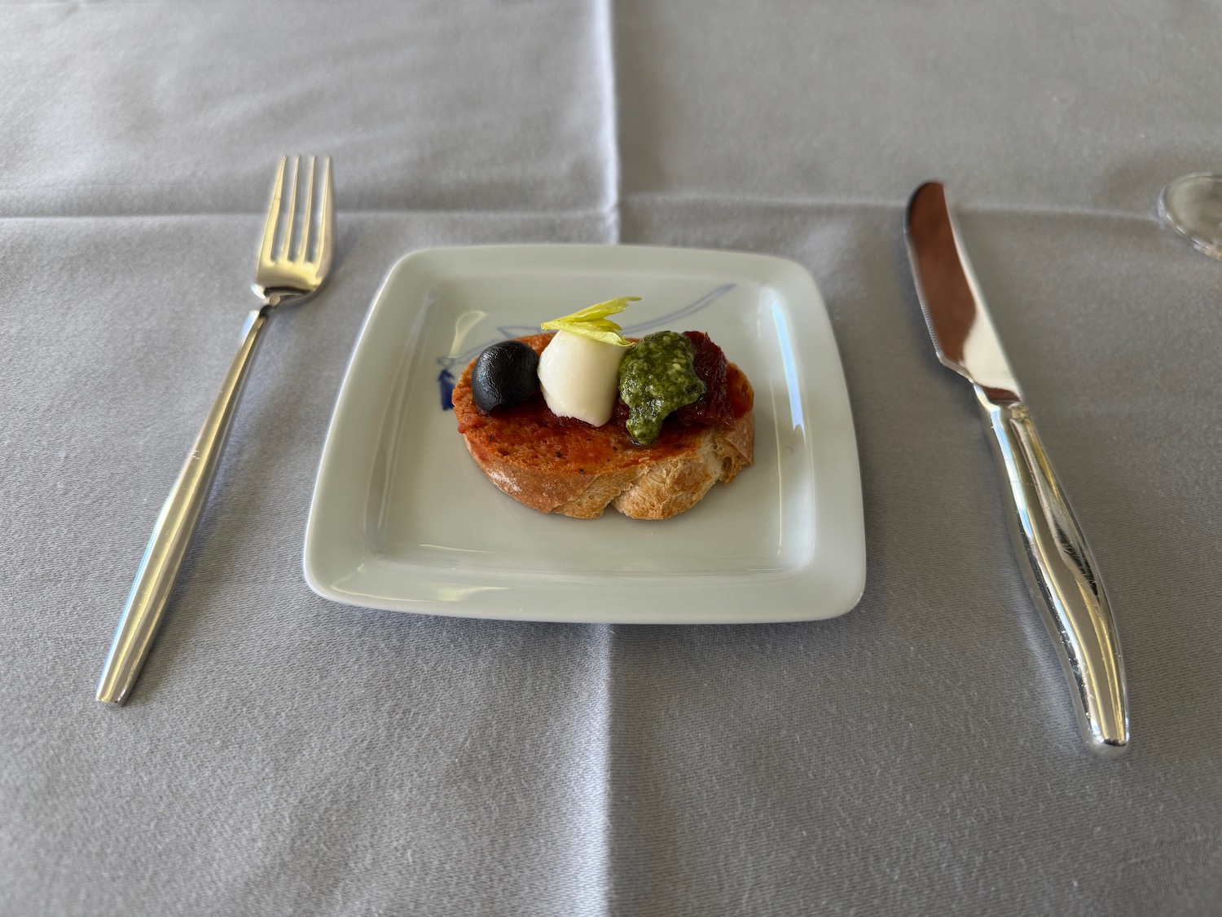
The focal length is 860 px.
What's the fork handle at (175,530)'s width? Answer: around 0.4 in
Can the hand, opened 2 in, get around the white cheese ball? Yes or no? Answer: yes
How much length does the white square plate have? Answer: around 5.2 in
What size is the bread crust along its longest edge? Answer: around 2.7 in
